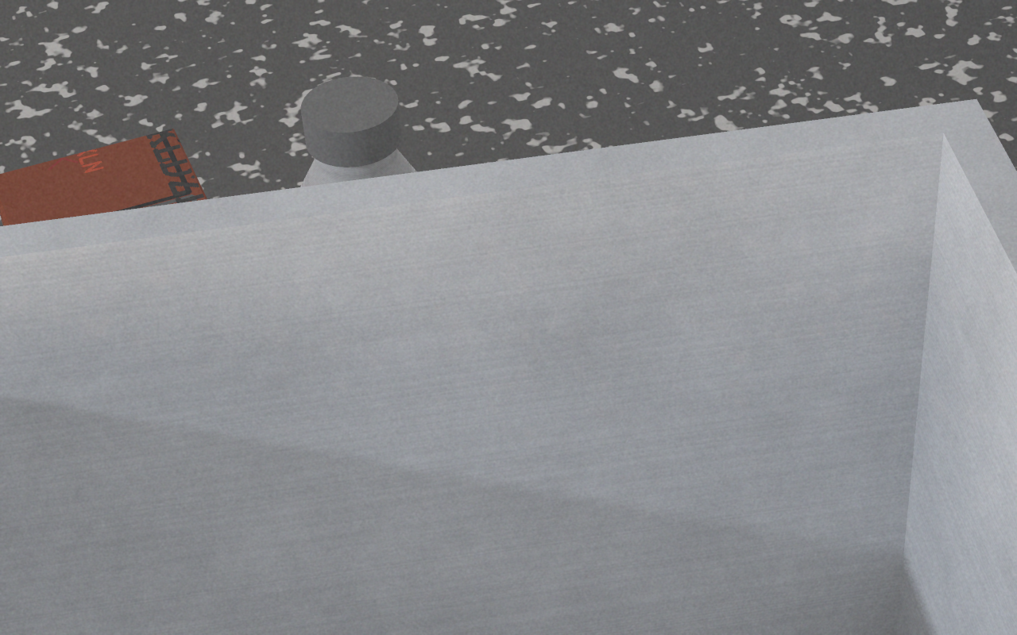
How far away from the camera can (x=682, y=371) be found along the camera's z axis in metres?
0.622

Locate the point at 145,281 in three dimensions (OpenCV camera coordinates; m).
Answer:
(-0.098, -0.010, 0.573)

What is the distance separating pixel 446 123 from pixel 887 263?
1.316 ft

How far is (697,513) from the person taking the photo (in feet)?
2.172

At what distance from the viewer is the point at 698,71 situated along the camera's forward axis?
99.7 cm

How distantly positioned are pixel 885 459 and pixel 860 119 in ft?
0.408

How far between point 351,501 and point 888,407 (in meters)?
0.165

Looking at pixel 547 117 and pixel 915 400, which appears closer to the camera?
pixel 915 400

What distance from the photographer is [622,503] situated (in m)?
0.654

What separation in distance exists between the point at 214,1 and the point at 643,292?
1.725 feet

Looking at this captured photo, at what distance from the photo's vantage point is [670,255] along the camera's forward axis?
593 millimetres

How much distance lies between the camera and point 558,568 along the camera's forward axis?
26.35 inches

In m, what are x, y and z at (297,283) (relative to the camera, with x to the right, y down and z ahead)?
(-0.058, -0.009, 0.581)

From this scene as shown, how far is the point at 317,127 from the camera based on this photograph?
0.640m

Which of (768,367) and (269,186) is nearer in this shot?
(768,367)

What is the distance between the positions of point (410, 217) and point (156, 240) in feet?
0.224

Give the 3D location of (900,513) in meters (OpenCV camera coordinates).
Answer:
(0.125, 0.062, 0.675)

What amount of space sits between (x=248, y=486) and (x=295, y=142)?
369 mm

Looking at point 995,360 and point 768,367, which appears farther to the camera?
point 768,367

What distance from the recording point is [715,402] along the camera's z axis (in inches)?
24.89

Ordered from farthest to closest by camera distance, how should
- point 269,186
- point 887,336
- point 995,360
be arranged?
point 269,186 > point 887,336 > point 995,360

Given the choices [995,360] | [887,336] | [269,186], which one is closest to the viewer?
[995,360]

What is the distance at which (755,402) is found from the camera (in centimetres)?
63.5
